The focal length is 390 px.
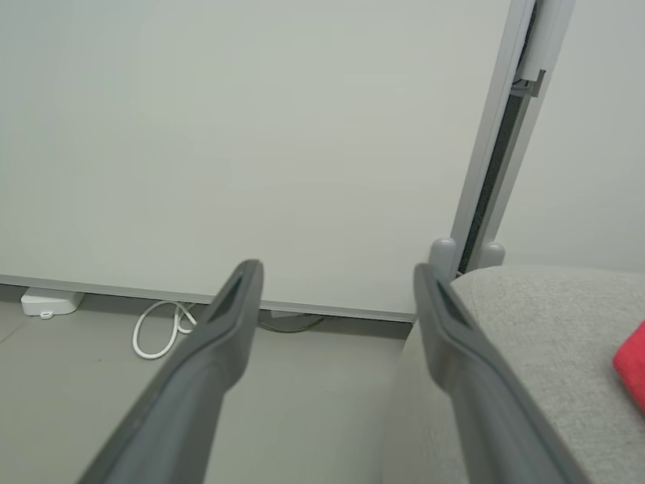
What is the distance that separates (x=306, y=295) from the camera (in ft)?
2.286

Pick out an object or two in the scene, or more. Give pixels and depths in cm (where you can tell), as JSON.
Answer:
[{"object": "coiled white cable", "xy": [160, 331]}, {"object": "metal post", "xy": [490, 131], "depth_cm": 54.2}, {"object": "seat", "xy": [548, 326], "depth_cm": 26.3}, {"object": "small white box", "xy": [49, 300], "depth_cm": 73.9}]

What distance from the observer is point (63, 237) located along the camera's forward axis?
2.191ft

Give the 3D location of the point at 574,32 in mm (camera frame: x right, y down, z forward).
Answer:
(321, -268, 472)

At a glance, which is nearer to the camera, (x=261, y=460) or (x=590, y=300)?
(x=590, y=300)

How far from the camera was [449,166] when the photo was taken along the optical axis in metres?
0.570

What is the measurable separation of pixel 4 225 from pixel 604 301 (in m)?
0.856

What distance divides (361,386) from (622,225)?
50.6cm

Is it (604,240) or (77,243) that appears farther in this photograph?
(77,243)

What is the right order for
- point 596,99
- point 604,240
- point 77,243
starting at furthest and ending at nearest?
1. point 77,243
2. point 604,240
3. point 596,99

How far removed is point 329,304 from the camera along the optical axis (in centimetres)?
70.3

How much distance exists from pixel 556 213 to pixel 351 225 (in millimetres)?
327

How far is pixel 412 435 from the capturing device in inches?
11.73

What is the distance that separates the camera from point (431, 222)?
0.614m

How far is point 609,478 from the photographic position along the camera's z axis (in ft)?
0.539

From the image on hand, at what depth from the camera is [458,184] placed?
58.2 centimetres

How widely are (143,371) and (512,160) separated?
675 mm

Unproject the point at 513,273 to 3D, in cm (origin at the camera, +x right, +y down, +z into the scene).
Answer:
(17.6, 2.9, 34.5)
